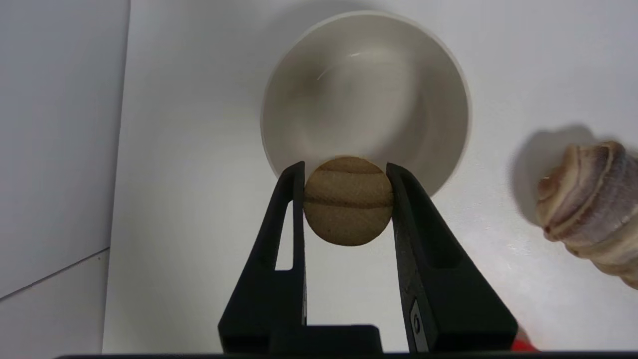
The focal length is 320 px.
- How much greater is the camera distance to the spot at pixel (164,236) than to the bowl at (443,89)? (Use "none" if it's out of view.)
- Close to 3.6 inches.
- How far back from the lens is the spot at pixel (210,297)?
- Around 11.1 inches.
- Using depth, how far is the spot at pixel (100,202) from the spot at pixel (59,236)?
- It's about 1.6 inches.
